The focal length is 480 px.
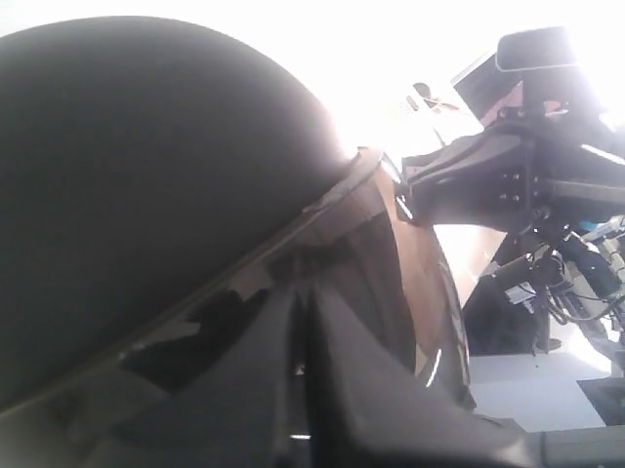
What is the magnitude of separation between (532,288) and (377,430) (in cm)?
107.3

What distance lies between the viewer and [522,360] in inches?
44.91

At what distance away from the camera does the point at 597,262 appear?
0.975m

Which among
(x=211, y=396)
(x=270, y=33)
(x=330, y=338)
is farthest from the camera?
(x=270, y=33)

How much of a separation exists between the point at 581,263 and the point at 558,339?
281mm

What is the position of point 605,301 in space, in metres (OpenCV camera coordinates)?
(0.598, 0.182, 0.985)

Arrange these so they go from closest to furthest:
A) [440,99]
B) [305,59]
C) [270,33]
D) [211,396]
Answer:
[211,396] < [270,33] < [305,59] < [440,99]

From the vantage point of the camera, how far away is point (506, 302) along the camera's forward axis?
1088mm

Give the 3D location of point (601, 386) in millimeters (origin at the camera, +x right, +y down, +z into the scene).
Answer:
(648, 391, 1085)

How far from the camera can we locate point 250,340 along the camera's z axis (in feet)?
0.285

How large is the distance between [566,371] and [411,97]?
30.07 inches

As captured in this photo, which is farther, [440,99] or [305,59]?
[440,99]

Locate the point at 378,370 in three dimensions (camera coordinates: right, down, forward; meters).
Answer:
(0.011, 0.026, 0.078)

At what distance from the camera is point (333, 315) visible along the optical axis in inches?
3.89

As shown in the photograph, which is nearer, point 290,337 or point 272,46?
point 290,337

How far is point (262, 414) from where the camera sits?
0.203 ft

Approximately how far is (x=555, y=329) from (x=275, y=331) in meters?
1.249

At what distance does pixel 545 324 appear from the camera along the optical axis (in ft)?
3.619

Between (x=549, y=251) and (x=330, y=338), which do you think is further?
(x=549, y=251)

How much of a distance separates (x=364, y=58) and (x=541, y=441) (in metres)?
1.032

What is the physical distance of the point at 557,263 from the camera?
988mm

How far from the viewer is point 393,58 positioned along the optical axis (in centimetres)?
136.4

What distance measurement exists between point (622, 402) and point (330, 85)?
97.1 cm
